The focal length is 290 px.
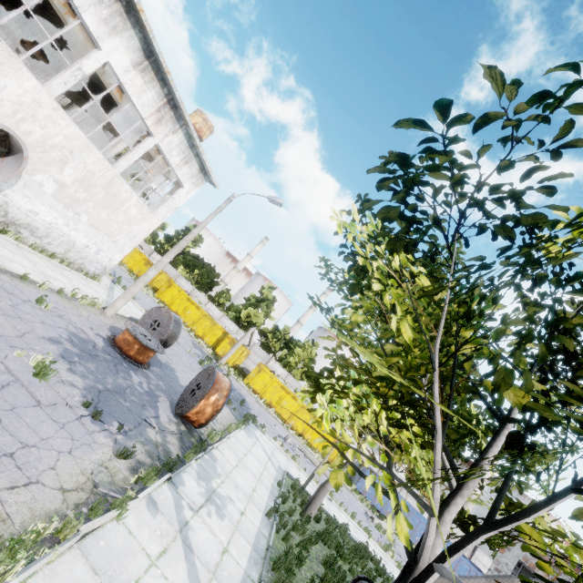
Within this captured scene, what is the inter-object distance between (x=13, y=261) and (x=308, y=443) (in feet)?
82.1

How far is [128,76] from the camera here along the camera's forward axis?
489 inches

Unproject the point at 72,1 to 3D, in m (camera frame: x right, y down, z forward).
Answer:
(-7.37, -9.76, 9.80)

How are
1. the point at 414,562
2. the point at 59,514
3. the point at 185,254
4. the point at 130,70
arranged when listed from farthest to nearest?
the point at 185,254, the point at 130,70, the point at 59,514, the point at 414,562

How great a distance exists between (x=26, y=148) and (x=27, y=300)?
5.94m

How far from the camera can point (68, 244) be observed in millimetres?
15211

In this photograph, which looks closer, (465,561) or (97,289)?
(97,289)

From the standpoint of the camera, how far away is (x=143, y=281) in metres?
14.6

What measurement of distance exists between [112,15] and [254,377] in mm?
26726

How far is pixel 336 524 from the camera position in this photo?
46.0 feet

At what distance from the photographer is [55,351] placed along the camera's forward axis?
801cm

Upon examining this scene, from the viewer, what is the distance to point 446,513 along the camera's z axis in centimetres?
370

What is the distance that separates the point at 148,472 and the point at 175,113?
16126 millimetres

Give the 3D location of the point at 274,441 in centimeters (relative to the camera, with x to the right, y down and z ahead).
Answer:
(-105, 930, 1809)

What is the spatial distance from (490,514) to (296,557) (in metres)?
6.89

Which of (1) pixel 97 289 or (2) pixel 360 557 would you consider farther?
(1) pixel 97 289

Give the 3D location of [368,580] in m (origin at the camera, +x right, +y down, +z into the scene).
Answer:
(1.96, 7.36, 7.42)

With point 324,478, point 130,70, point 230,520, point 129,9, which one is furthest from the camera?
point 324,478

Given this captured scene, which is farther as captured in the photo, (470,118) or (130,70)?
(130,70)

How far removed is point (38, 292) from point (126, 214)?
8.00 metres

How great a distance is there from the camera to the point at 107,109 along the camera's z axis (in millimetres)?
22328

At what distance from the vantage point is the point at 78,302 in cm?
1259

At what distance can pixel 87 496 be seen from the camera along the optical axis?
5.01 meters
